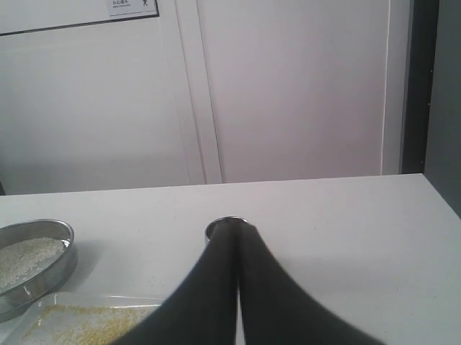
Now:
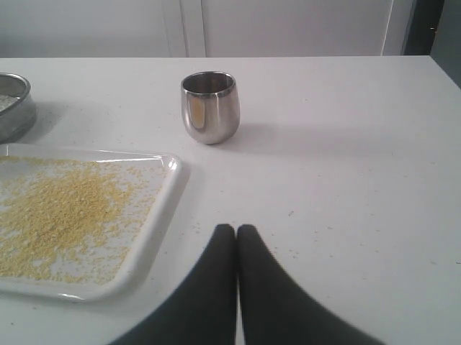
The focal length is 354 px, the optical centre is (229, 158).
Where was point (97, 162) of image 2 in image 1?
[133, 308]
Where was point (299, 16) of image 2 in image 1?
[301, 130]
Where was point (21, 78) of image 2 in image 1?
[66, 225]
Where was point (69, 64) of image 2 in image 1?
[103, 198]
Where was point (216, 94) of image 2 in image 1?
hidden
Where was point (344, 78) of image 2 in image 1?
[347, 203]
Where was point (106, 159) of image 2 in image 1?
[141, 305]
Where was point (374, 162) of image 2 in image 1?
[382, 299]
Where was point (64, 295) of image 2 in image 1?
out of view
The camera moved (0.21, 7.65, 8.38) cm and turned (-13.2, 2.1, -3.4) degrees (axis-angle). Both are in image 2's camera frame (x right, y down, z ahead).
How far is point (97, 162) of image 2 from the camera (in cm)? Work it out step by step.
In image 1: (133, 308)
Lens distortion: small
With the camera's turn undone = (133, 308) rotated by (13.2, -2.1, 3.4) degrees = (120, 214)
Parallax in y = 214 - 162 = 52 px
Pixels from centre = 214 - 158 = 56 px
Depth = (focal length * move down - pixels from centre * move ahead) / parallax = (354 * 7.65 - 56 * 8.38) / 52 = (2708.1 - 469.28) / 52 = 2238.82 / 52 = 43.1 cm
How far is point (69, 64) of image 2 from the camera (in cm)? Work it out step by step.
In image 1: (103, 198)
Lens distortion: small
With the camera's turn undone = (103, 198) rotated by (13.2, -2.1, 3.4) degrees = (88, 108)
Parallax in y = 108 - 64 = 44 px
Pixels from centre = 108 - 158 = -50 px
Depth = (focal length * move down - pixels from centre * move ahead) / parallax = (354 * 7.65 - (-50) * 8.38) / 44 = (2708.1 - (-419)) / 44 = 3127.1 / 44 = 71.1 cm
